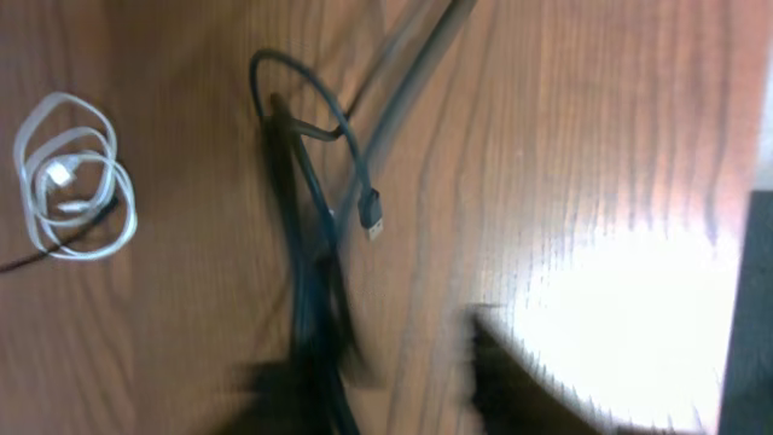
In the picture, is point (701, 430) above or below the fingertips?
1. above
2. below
2
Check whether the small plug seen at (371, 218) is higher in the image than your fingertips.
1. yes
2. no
1
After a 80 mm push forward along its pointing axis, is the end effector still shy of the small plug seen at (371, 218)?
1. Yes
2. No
1
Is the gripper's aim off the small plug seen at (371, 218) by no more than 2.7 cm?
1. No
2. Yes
1
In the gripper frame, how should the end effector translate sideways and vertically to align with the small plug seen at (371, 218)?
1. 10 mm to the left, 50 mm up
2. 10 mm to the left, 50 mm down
2
